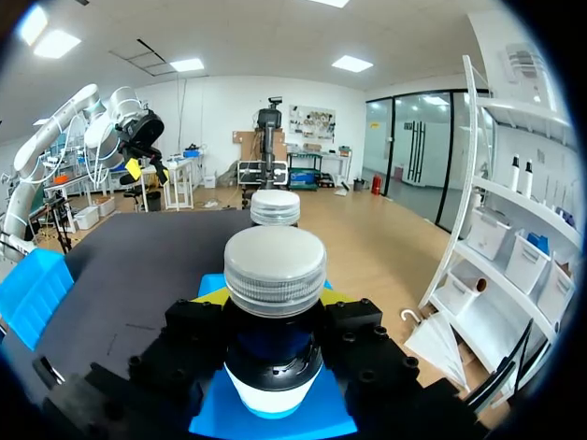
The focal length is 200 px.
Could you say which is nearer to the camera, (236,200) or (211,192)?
(236,200)

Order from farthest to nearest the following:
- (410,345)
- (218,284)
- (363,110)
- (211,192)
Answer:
1. (363,110)
2. (211,192)
3. (410,345)
4. (218,284)

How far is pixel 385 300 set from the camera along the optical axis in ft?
4.21

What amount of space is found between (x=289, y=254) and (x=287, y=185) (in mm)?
3902

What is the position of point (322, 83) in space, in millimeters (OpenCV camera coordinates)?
(752, -3248, 3873)

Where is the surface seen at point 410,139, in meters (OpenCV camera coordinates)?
(2.360, -1.573, 3.200)

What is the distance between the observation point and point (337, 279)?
1521mm

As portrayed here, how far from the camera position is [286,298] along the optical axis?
0.238 feet

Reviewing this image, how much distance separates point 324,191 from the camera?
394.0 centimetres

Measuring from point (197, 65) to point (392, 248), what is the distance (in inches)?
172.17

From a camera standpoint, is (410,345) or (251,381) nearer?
(251,381)

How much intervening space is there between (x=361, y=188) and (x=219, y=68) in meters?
4.03

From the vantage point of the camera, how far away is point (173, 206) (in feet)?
8.39

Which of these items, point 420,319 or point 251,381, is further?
point 420,319

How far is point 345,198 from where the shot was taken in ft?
11.95

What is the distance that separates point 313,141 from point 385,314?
4.07m

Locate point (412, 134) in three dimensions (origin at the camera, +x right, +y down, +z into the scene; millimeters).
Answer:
(2379, -1651, 3126)

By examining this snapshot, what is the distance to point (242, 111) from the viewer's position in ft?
12.18

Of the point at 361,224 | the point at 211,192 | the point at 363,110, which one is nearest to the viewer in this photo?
the point at 361,224

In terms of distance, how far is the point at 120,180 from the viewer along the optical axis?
158.7 centimetres

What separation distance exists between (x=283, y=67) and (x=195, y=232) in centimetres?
407.3

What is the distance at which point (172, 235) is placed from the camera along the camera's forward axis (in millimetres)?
465

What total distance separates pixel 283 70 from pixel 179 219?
4.16 meters
